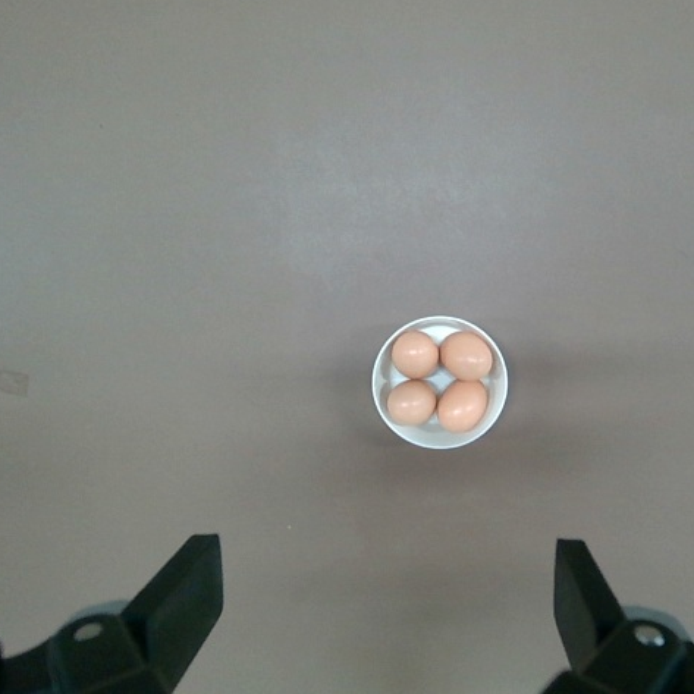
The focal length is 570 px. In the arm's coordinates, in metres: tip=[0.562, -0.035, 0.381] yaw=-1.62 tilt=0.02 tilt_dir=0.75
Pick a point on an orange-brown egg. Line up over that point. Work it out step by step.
Orange-brown egg: pixel (413, 401)
Where the gripper would land: (419, 372)
Gap right in the image ≈ -0.007 m
Gap up in the image ≈ -0.026 m
Image right, in the arm's axes = (cos(yaw), sin(yaw)) = (cos(-1.62), sin(-1.62)) = (-0.049, -0.999)
Image up, in the arm's axes = (-sin(yaw), cos(yaw)) = (0.999, -0.049)
Move = gap right * image right + gap up * image up = -0.007 * (-0.049, -0.999) + (-0.026) * (0.999, -0.049) = (-0.026, 0.008) m
New position = tip + move = (0.562, -0.035) + (-0.026, 0.008) = (0.536, -0.027) m
Length of the move = sqrt((-0.026)^2 + 0.008^2) = 0.027 m
Lined up before moving (within 0.02 m)? 0.027 >= 0.02, so no
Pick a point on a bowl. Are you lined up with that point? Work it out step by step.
Bowl: pixel (429, 436)
Where the gripper would land: (419, 372)
Gap right in the image ≈ 0.007 m
Gap up in the image ≈ -0.061 m
Image right, in the arm's axes = (cos(yaw), sin(yaw)) = (cos(-1.62), sin(-1.62)) = (-0.049, -0.999)
Image up, in the arm's axes = (-sin(yaw), cos(yaw)) = (0.999, -0.049)
Move = gap right * image right + gap up * image up = 0.007 * (-0.049, -0.999) + (-0.061) * (0.999, -0.049) = (-0.061, -0.004) m
New position = tip + move = (0.562, -0.035) + (-0.061, -0.004) = (0.501, -0.039) m
Length of the move = sqrt((-0.061)^2 + (-0.004)^2) = 0.061 m
Lined up (within 0.02 m)? 0.061 >= 0.02, so no
